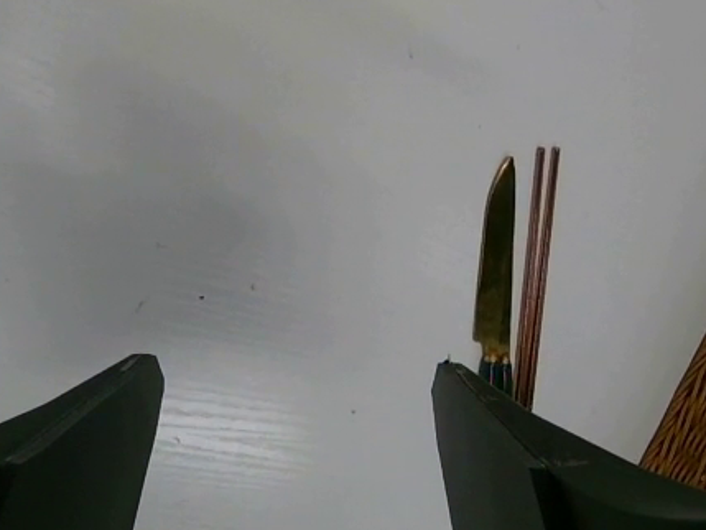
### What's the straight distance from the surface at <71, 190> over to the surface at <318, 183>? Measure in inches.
Roughly 4.1 inches in a straight line.

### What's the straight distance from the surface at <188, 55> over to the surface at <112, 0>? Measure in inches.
Roughly 1.3 inches in a straight line.

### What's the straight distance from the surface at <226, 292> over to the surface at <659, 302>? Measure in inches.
Roughly 12.6 inches in a straight line.

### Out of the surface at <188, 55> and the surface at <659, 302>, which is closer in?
Going with the surface at <188, 55>.

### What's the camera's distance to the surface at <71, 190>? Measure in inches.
It's roughly 9.3 inches from the lens.

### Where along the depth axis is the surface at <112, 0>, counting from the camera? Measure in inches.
8.9 inches or so.

